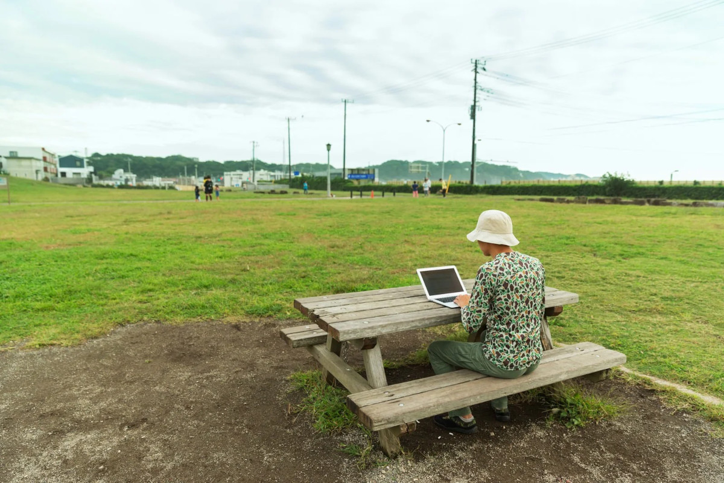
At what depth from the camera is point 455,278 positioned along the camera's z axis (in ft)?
12.2

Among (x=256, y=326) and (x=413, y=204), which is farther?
(x=413, y=204)

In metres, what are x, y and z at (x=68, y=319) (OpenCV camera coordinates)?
(-3.34, 0.89, 5.24)

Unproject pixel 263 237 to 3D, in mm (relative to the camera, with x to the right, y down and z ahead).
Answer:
(-2439, -98, 11445)

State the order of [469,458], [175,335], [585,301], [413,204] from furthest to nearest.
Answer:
[413,204] → [585,301] → [175,335] → [469,458]

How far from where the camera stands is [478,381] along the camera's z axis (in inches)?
112

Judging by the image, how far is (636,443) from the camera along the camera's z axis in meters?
2.97

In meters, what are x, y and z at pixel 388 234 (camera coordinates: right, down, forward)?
(0.70, -0.19, 12.34)

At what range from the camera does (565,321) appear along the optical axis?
5.26 m

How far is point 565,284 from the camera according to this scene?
6859mm

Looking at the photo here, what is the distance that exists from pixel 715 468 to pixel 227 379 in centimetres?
343

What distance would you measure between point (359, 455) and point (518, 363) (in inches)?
44.4

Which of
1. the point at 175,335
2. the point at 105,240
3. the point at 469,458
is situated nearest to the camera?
the point at 469,458

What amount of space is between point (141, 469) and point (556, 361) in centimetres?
276

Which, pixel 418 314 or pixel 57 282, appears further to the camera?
pixel 57 282

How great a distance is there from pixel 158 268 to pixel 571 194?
133 feet

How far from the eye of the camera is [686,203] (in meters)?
22.0

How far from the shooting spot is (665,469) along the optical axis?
2705 millimetres

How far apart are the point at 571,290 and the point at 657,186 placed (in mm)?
39207

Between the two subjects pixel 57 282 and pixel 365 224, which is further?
pixel 365 224

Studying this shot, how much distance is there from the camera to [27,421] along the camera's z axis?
10.4 feet

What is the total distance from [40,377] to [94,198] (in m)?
31.6

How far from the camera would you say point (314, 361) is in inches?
169
